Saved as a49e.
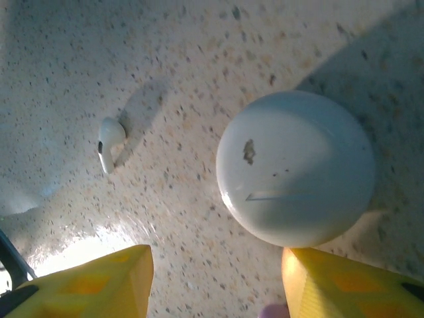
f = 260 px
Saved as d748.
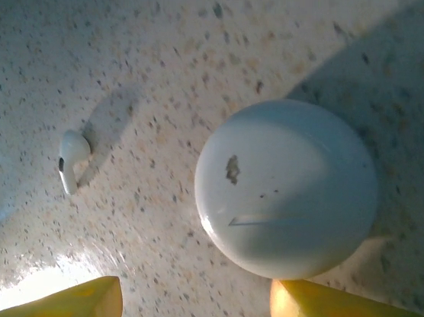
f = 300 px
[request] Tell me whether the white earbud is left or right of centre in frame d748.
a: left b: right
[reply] a
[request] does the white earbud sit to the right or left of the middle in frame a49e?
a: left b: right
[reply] a
